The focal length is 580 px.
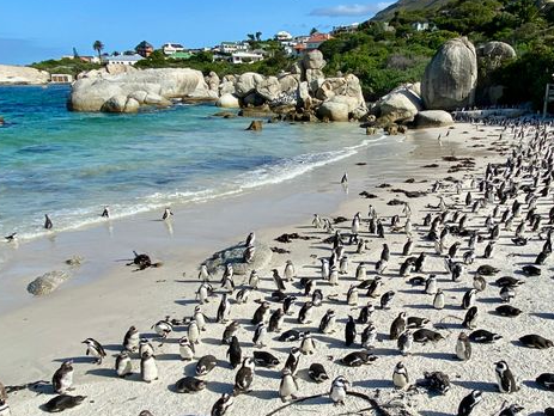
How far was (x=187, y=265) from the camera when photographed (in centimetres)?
1519

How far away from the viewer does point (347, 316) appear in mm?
11111

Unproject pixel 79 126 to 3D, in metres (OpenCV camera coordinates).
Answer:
(-17.24, -7.25, 55.77)

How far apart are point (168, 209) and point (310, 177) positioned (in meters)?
9.11

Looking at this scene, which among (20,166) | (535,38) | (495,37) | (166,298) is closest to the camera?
(166,298)

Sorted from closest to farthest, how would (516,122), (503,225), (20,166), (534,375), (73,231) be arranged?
(534,375) < (503,225) < (73,231) < (20,166) < (516,122)

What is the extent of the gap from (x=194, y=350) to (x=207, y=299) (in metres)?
2.46

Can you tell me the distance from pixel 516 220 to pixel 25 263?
45.4 feet

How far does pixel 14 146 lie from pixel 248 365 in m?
37.6

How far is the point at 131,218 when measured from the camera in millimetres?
20765

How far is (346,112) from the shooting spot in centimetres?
5616

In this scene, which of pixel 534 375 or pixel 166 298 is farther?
pixel 166 298

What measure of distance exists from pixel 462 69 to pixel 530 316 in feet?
150

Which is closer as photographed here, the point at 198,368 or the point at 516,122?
the point at 198,368

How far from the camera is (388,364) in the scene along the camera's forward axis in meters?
9.05

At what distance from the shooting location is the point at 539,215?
16.2 meters

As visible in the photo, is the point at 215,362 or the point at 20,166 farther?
the point at 20,166

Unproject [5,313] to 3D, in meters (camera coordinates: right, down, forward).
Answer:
(-5.45, 2.20, 12.81)

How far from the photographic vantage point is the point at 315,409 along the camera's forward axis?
809 cm

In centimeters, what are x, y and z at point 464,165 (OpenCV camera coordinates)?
(971, -218, 2864)

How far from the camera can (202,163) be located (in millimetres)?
33653

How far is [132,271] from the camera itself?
49.0ft

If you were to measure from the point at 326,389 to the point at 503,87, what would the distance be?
170 ft
